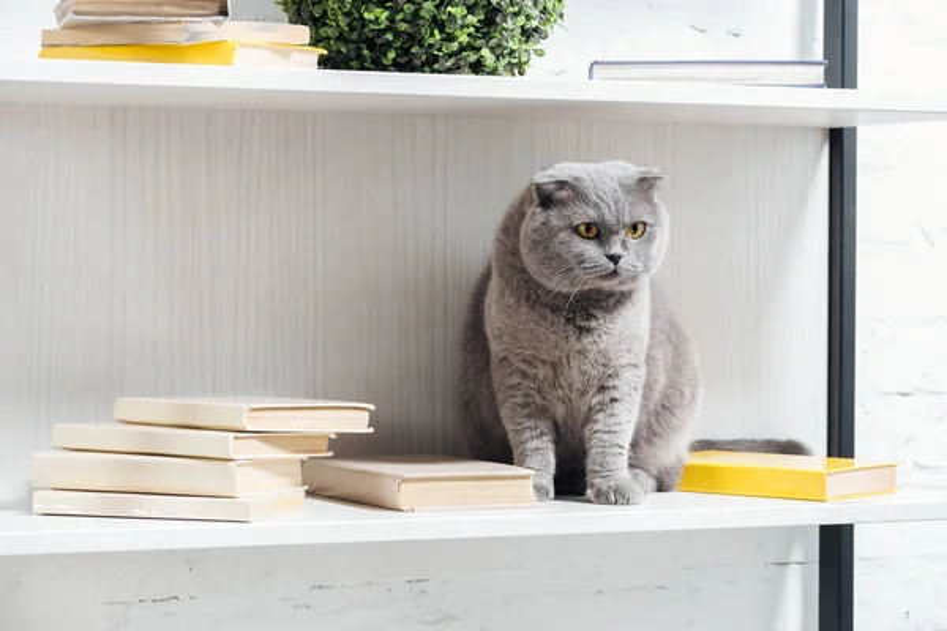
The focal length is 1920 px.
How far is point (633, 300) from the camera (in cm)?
175.2
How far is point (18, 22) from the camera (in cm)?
181.5
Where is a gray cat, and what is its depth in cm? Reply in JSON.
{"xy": [584, 341], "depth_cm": 173.3}
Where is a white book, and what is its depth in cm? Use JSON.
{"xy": [188, 442], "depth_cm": 163.6}
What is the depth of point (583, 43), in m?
1.963
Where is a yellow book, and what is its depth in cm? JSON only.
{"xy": [198, 54], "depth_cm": 165.1}
